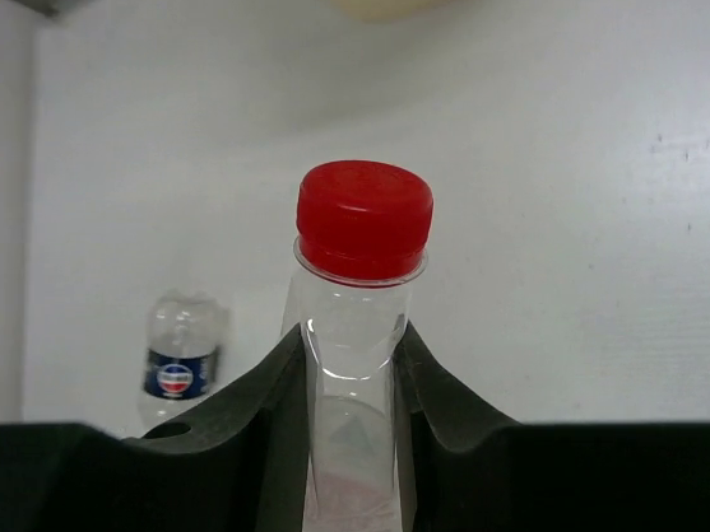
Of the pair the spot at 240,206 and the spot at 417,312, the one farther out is the spot at 240,206.
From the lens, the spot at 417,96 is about 0.39 metres away.
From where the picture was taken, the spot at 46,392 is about 0.62 metres away.
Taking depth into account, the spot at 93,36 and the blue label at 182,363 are 0.44 metres apart.
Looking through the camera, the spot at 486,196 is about 0.36 metres away.
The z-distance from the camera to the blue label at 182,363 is 0.44 metres.
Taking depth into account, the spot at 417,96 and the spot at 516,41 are 0.08 metres apart.
